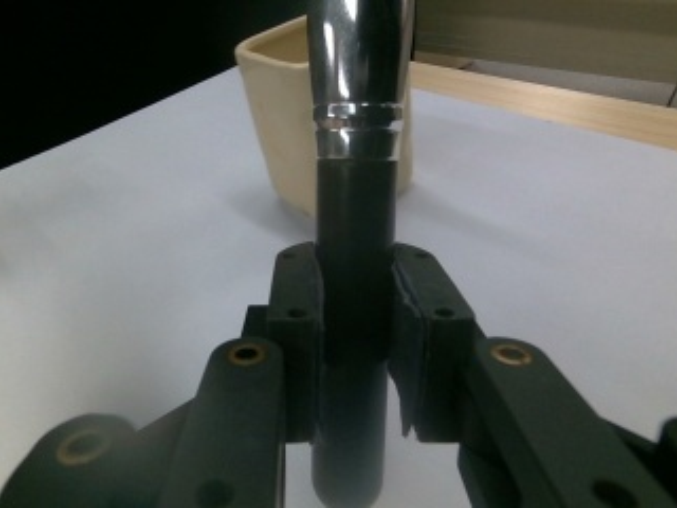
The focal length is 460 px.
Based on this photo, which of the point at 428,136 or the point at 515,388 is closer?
the point at 515,388

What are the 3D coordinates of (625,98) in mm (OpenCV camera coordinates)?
(794, -433, 1320)

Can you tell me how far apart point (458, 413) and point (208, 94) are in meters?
0.530

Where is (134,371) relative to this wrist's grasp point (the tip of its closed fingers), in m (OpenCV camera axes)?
(-0.109, 0.055, 0.123)

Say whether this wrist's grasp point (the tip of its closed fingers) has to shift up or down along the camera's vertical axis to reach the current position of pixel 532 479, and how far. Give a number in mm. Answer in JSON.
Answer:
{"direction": "down", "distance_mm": 17}

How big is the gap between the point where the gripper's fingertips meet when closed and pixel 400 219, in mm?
192

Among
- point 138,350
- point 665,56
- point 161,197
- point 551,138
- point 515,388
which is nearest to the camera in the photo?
point 515,388

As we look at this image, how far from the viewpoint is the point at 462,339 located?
0.225ft

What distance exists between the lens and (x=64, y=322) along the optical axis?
0.887 feet

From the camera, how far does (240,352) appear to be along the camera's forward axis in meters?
0.064

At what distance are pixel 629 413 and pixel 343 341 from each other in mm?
161

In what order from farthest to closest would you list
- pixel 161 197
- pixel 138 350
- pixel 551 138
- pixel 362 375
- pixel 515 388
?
1. pixel 161 197
2. pixel 551 138
3. pixel 138 350
4. pixel 362 375
5. pixel 515 388

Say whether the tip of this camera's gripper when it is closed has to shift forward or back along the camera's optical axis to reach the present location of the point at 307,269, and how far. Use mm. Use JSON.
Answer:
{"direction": "back", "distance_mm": 33}

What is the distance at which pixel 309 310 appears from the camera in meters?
0.067

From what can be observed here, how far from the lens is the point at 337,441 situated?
86 mm

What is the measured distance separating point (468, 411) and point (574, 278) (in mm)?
200

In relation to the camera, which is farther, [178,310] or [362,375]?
[178,310]

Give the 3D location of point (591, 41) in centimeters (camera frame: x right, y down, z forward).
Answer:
(68.7, -58.1, 129.0)

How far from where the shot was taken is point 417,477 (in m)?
0.179

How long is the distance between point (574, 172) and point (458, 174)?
0.072 m

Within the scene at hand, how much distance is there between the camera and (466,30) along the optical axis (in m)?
1.513

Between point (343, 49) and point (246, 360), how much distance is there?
4.9 centimetres

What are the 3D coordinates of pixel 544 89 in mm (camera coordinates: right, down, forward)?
(195, -156, 447)

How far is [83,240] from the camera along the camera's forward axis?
0.335 m

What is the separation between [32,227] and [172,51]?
0.503m

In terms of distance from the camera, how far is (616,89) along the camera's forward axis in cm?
132.6
